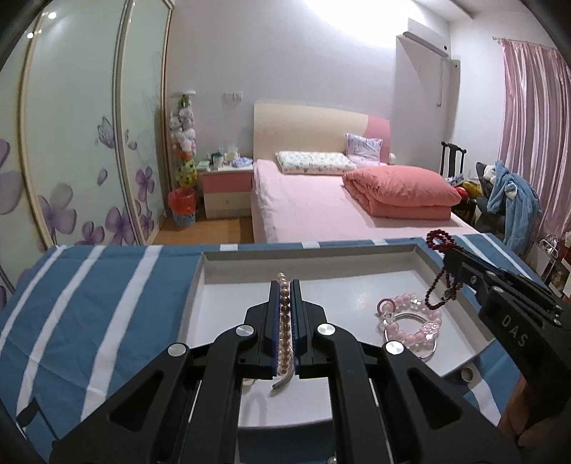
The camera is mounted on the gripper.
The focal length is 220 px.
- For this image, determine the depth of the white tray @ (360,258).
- 304 millimetres
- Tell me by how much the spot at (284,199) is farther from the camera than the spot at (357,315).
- 1066 millimetres
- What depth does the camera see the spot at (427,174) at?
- 1198 millimetres
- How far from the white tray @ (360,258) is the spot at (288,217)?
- 818 millimetres
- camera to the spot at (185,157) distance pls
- 1780 millimetres
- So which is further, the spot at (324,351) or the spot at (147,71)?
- The spot at (147,71)
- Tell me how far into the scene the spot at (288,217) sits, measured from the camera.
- 1109 millimetres
